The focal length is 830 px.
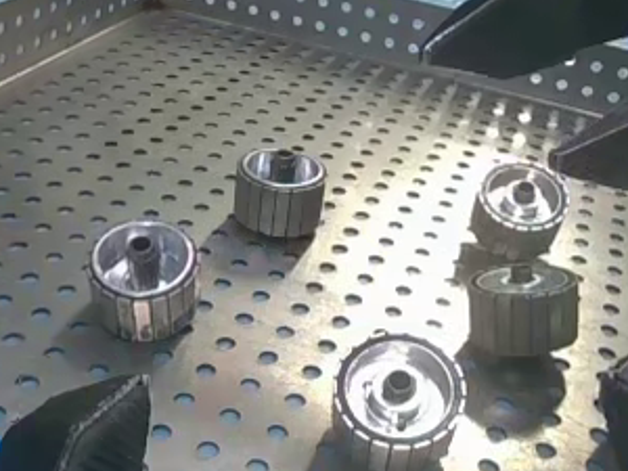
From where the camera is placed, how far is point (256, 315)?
0.280m

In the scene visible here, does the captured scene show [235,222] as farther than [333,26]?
No

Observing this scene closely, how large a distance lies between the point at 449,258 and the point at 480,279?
0.158 feet

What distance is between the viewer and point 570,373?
0.273 m

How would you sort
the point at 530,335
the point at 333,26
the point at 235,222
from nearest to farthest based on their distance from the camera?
the point at 530,335, the point at 235,222, the point at 333,26

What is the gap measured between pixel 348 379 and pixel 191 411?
0.048 metres

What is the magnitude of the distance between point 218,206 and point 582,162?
17.0 centimetres

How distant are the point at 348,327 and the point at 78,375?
92 millimetres

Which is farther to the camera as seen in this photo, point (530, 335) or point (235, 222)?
point (235, 222)

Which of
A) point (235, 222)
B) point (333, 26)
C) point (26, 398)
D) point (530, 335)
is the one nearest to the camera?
point (26, 398)

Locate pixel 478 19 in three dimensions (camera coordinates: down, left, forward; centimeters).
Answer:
(-6.1, -4.7, 24.4)

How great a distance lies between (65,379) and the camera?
0.240 meters

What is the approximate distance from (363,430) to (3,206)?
0.599ft

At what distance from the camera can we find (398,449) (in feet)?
0.700

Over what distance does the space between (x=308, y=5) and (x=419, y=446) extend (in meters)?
0.368

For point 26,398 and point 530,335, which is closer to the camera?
point 26,398

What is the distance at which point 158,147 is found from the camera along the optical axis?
0.381 meters

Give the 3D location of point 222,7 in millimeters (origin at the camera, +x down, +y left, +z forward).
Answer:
(-144, 59, 540)

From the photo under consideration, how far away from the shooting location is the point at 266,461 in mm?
223

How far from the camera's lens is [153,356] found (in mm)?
255

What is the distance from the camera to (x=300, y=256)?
0.315m

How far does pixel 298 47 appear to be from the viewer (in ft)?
1.709

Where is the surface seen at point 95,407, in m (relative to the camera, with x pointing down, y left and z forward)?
(0.019, 0.023, 0.086)
